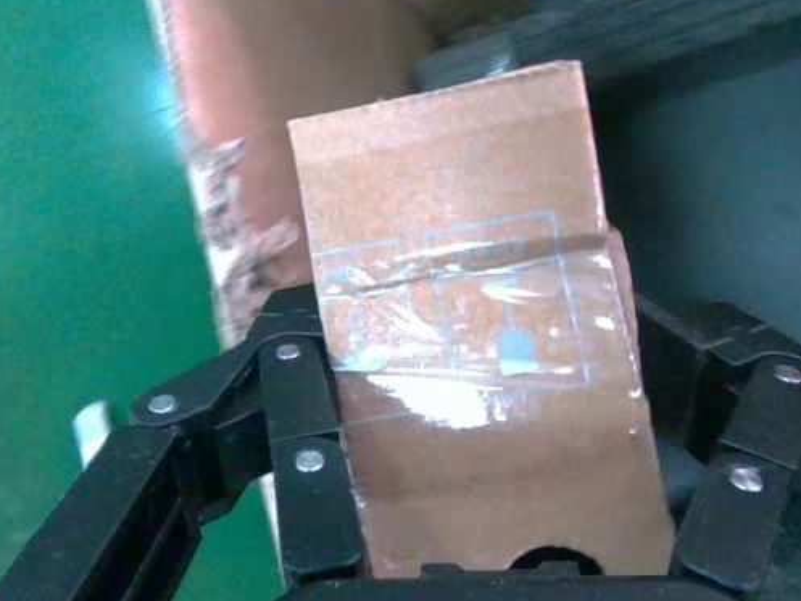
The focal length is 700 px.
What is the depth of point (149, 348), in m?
0.428
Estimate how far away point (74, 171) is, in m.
0.442
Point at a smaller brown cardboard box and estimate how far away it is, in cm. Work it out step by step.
Location: (471, 281)
Edge pixels: (335, 367), (627, 314)
Size in pixels = √((627 − 335)² + (367 − 314)²) = 297 px
True size ≈ 5.2 cm
Depth = focal length × true size ÷ size in pixels = 700 × 5.2 ÷ 297 = 12.3 cm
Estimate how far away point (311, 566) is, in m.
0.080
